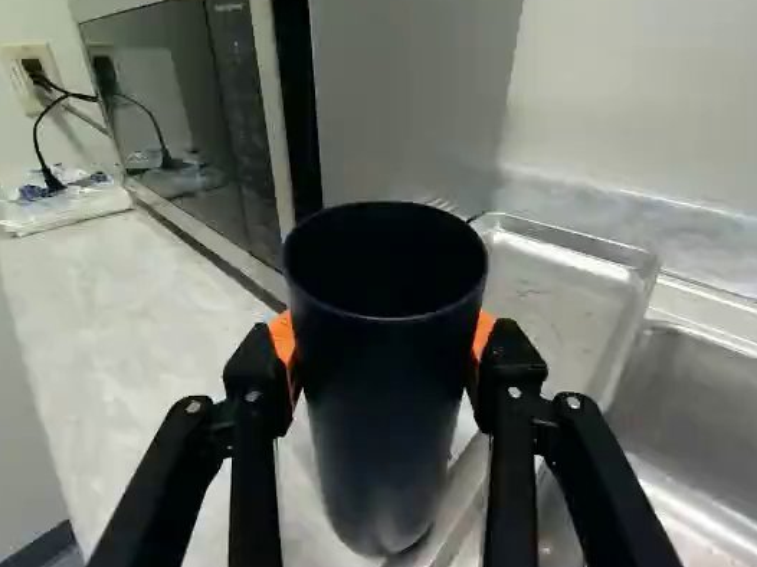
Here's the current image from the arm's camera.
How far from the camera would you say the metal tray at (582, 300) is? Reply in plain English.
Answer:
Seen from the camera, the metal tray at (582, 300) lies at a depth of 389 millimeters.
